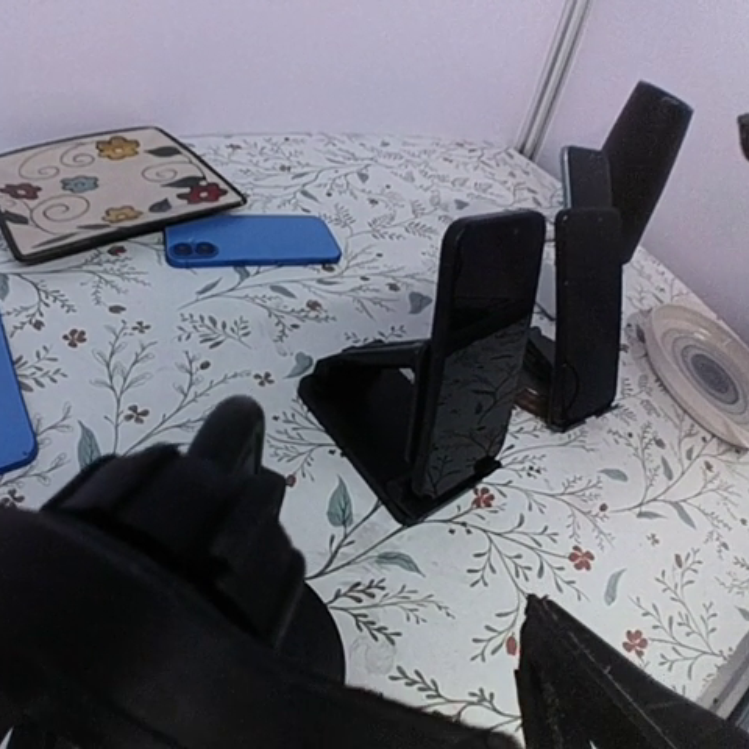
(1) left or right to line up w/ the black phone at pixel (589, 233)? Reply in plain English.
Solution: Pretty sure it's right.
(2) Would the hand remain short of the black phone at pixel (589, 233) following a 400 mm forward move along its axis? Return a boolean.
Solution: False
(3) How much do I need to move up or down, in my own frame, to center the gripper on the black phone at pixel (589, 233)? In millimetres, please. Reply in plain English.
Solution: 35 mm up in the wrist view.
